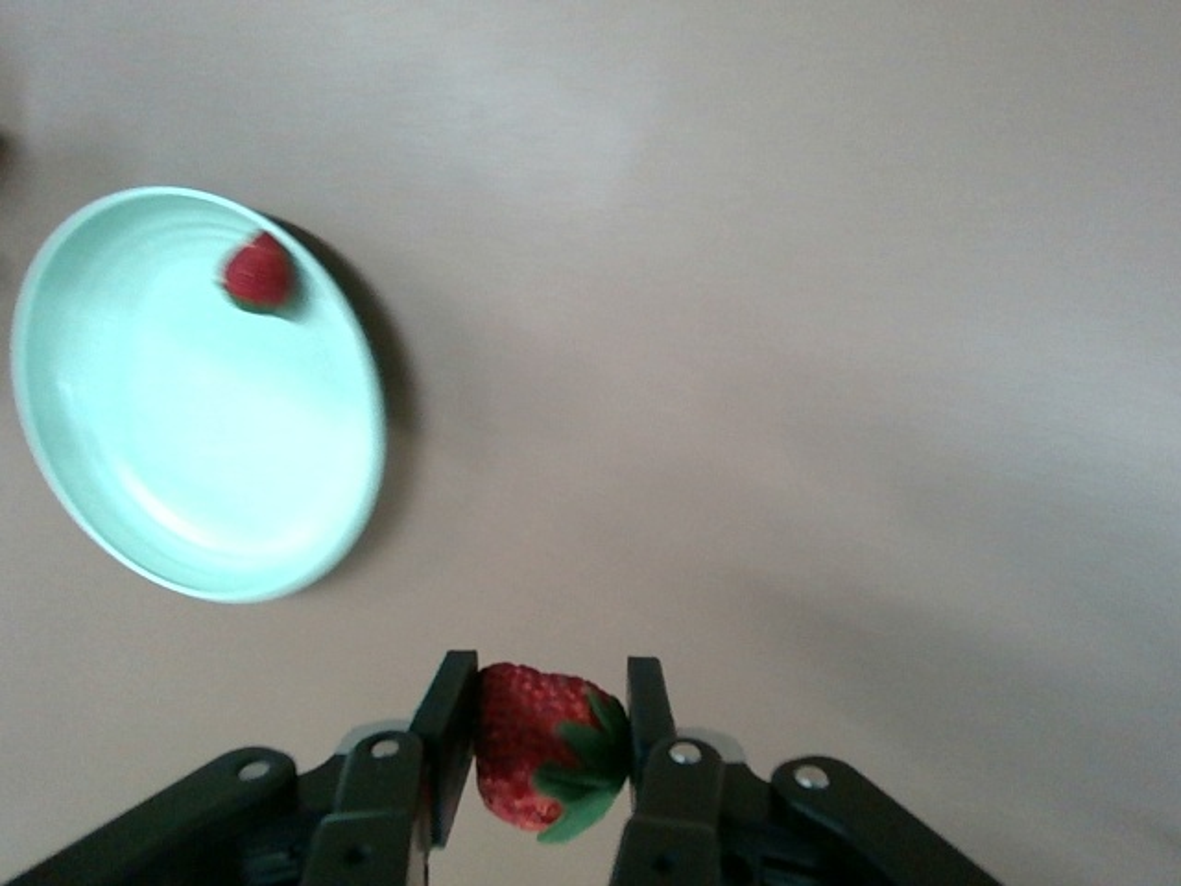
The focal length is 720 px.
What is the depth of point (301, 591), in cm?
38.1
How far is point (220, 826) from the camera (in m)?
0.10
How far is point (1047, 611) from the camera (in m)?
0.30
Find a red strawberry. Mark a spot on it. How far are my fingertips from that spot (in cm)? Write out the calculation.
Where the fingertips would meet: at (551, 721), depth ~ 16.4 cm
Red strawberry: at (530, 744), depth ~ 13.1 cm
Ahead = object depth - fingertip depth = 13.1 - 16.4 = -3.3 cm
Right of the fingertips ~ -0.2 cm
Down from the fingertips ~ -0.8 cm
Total distance = sqrt(ahead**2 + right**2 + down**2) = sqrt((-3.3)**2 + (-0.2)**2 + (-0.8)**2) = 3.4 cm
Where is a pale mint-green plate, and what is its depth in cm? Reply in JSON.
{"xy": [167, 482], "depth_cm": 37.5}
